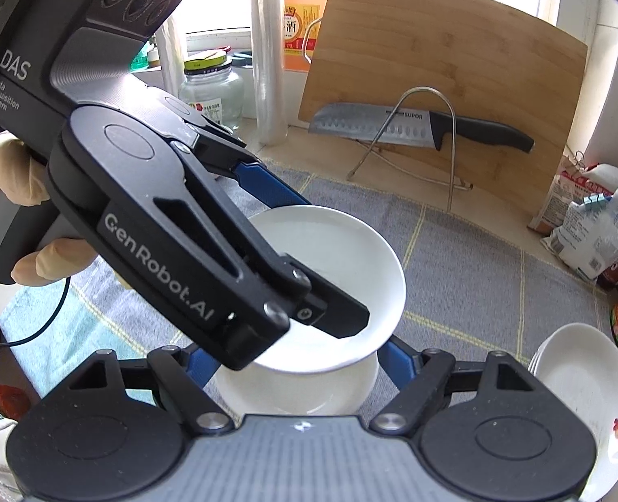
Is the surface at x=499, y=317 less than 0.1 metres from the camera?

No.

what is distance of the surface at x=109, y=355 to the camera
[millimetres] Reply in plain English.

In this image, the depth of the surface at x=109, y=355 is roughly 76 millimetres.

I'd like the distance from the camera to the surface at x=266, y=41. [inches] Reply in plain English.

The surface at x=266, y=41 appears at a camera distance of 13.4 inches.

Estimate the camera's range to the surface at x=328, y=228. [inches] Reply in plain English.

The range from the camera to the surface at x=328, y=228 is 6.9 inches.

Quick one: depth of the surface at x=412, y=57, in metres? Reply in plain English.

From the lens, the surface at x=412, y=57 is about 0.302 metres away.

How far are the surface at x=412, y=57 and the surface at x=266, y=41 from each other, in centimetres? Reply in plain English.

distance from the surface at x=412, y=57 to the surface at x=266, y=41 is roughly 19.7 centimetres

